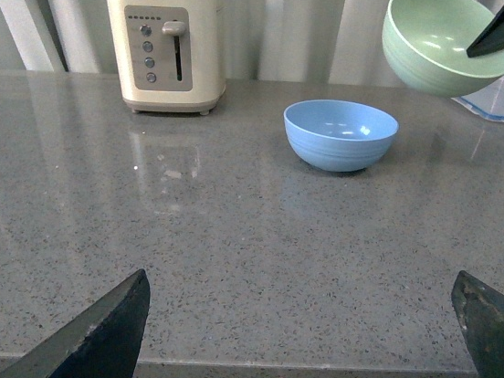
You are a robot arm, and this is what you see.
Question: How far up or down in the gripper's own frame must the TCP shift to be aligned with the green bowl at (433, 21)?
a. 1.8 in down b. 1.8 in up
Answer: b

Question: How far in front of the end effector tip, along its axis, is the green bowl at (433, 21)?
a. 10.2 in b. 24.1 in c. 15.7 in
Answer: c

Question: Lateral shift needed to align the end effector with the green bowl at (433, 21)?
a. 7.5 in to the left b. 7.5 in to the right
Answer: b

